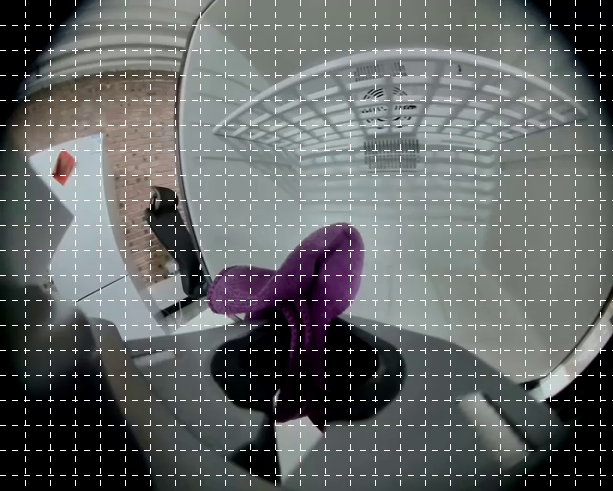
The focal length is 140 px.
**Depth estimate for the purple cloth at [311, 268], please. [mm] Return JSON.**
{"value_mm": 91}

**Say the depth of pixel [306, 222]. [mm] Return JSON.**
{"value_mm": 299}

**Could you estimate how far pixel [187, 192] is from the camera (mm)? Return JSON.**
{"value_mm": 111}

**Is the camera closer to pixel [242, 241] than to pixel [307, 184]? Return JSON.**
{"value": true}

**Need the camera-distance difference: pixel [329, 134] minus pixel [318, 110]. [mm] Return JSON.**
{"value_mm": 65}

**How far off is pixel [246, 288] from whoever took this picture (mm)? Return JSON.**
{"value_mm": 84}

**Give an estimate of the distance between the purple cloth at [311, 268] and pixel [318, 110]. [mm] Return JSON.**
{"value_mm": 151}

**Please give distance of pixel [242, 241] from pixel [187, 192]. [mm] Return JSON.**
{"value_mm": 85}

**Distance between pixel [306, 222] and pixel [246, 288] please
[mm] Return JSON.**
{"value_mm": 228}

